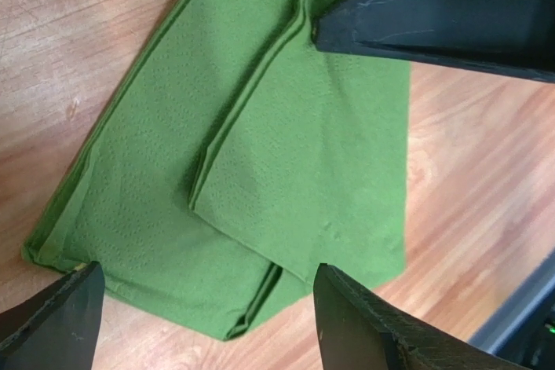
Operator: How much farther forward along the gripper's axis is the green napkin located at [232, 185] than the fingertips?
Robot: approximately 0.042 m
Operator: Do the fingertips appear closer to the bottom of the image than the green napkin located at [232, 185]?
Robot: yes
